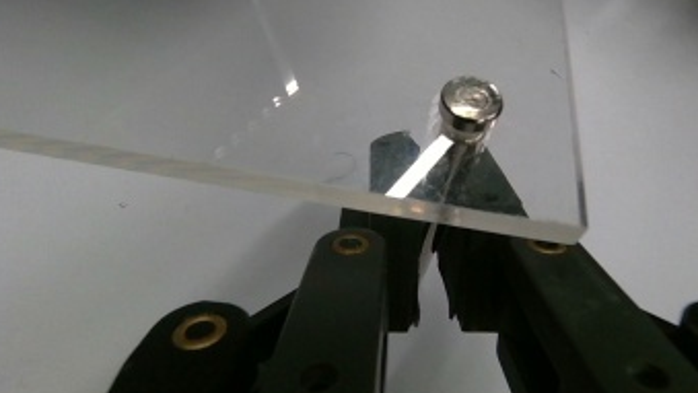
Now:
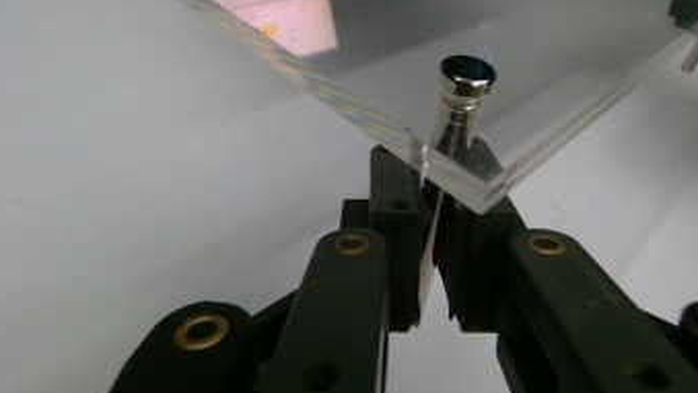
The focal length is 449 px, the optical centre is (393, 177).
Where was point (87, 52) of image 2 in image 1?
out of view
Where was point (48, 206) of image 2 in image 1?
out of view
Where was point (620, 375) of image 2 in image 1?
on the gripper
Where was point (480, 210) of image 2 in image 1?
moved
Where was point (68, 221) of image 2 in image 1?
out of view
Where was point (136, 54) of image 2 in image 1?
out of view
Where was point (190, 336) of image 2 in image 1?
on the gripper
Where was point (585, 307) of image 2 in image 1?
on the gripper
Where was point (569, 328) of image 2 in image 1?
on the gripper
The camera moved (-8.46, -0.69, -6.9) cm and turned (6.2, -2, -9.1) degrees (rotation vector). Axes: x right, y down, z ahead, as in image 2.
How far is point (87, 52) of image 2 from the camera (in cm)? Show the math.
In image 1: out of view, so can't triangulate
Estimated depth: about 16.6 cm
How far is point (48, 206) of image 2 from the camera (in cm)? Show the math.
In image 1: out of view, so can't triangulate
Estimated depth: about 13.2 cm
